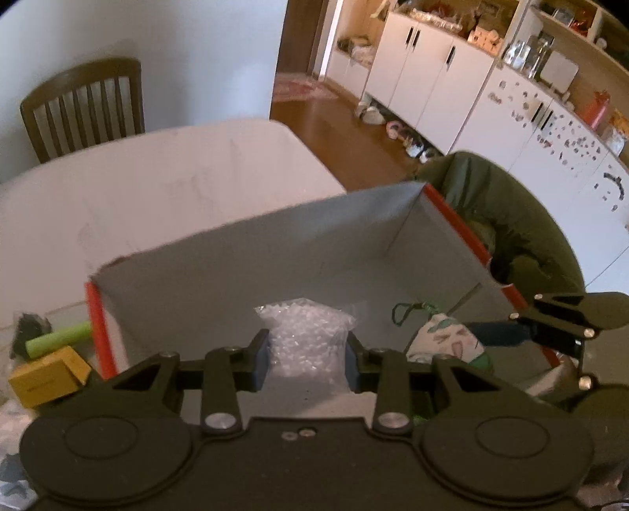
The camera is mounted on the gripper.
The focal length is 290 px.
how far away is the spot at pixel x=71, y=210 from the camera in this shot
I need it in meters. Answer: 0.269
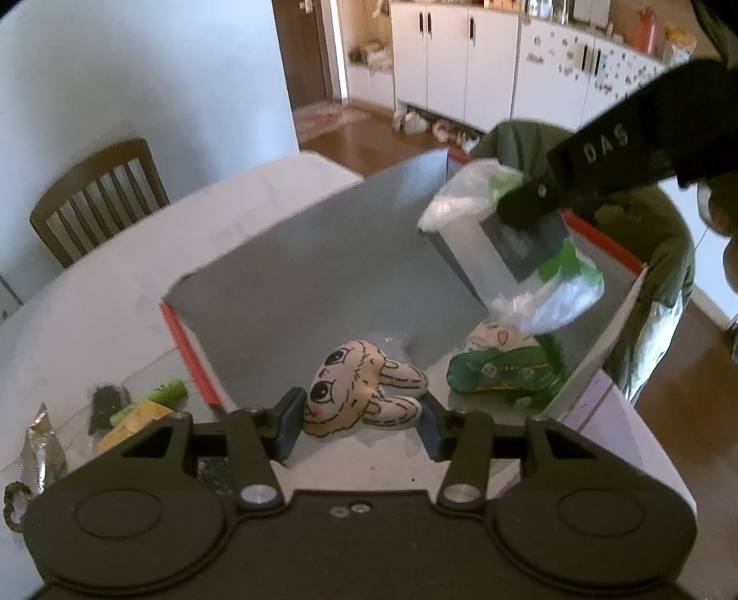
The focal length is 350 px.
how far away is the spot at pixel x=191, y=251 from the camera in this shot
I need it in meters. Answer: 0.356
